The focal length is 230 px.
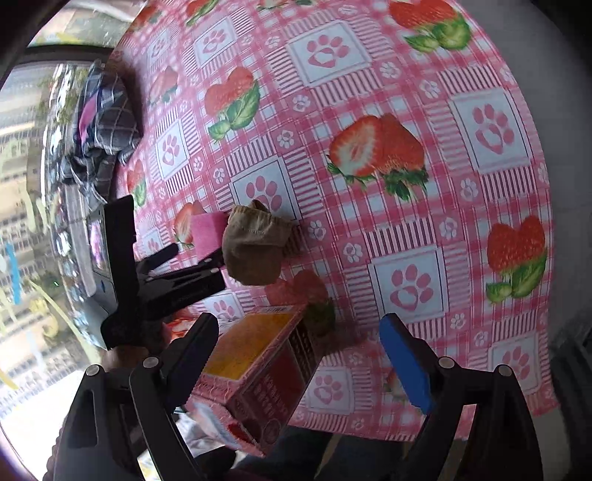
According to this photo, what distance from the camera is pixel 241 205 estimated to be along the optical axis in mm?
195

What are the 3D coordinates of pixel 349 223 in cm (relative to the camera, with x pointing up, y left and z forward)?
(2.7, -4.6, 20.4)

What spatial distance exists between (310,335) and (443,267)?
0.15 metres

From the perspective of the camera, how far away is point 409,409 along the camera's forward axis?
0.20m

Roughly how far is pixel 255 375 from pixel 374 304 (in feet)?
0.43

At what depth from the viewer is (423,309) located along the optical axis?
0.20 metres

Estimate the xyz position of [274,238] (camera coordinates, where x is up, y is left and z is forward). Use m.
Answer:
(0.012, 0.021, 0.202)

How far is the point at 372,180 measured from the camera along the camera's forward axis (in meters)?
0.18

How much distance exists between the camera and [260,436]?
0.13m

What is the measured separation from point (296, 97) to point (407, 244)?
176 millimetres

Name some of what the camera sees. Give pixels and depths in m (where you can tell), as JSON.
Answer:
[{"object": "sock", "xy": [255, 248], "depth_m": 0.203}, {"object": "sponge", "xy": [207, 232], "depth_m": 0.246}, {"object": "dark plaid cloth", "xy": [103, 129]}]

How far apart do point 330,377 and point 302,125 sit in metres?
0.29

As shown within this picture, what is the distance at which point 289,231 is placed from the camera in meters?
0.21

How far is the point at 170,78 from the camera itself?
0.23 meters

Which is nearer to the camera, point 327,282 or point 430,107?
point 430,107

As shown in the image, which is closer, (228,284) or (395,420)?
(395,420)

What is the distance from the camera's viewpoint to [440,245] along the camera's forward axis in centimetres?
17.5

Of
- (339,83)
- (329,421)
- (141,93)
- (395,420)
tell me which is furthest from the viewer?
(141,93)
